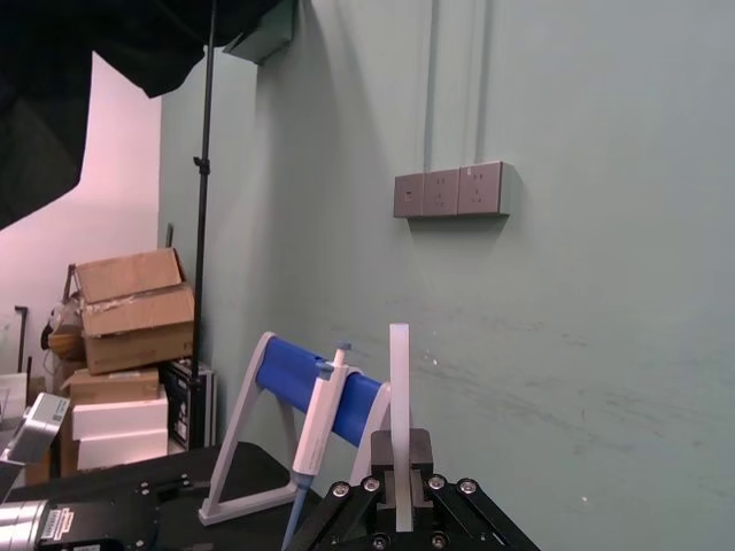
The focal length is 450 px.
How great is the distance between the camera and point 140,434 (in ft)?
5.274

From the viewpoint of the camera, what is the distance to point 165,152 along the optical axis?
2.343m

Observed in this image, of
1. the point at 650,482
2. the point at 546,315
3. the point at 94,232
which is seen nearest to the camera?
the point at 650,482

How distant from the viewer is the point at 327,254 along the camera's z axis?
1.180 metres

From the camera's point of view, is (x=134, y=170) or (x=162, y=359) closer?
(x=162, y=359)

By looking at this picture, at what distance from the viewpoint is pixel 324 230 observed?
1196 mm

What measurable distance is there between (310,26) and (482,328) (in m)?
0.995

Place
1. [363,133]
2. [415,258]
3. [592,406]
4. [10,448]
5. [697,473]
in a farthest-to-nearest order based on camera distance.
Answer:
[363,133]
[415,258]
[592,406]
[697,473]
[10,448]

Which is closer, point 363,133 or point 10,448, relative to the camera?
point 10,448

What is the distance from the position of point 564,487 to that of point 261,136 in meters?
1.304

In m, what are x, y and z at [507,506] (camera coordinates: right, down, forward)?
(0.230, 0.383, 0.767)

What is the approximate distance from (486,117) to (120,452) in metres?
1.609

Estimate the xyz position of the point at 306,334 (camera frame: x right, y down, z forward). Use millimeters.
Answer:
(-184, 144, 1262)

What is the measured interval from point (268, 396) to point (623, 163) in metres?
1.218

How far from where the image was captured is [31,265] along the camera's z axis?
216.8 centimetres

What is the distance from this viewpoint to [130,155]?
2356 millimetres

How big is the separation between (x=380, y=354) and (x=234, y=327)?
79.8cm

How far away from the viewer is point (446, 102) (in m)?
0.881

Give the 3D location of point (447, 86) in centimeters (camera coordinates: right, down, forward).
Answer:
(14.7, -38.3, 87.9)

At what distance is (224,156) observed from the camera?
171.9 cm

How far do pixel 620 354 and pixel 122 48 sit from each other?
123.3 centimetres

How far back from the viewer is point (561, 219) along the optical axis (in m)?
0.702

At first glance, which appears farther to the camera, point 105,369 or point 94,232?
point 94,232
